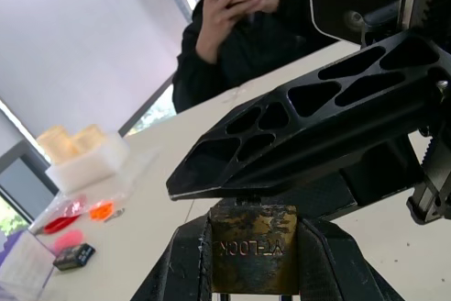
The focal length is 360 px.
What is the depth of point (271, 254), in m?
0.092
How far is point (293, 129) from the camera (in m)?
0.087
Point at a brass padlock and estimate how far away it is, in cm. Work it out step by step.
Pixel: (253, 236)
Edge pixels: (253, 205), (255, 293)
Apparent size = sqrt((255 - 253)^2 + (293 - 205)^2) = 88 px
Actual size: about 2.2 cm
Depth = focal length * actual size / apparent size = 360 * 2.2 / 88 = 9.0 cm
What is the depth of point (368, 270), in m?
0.068
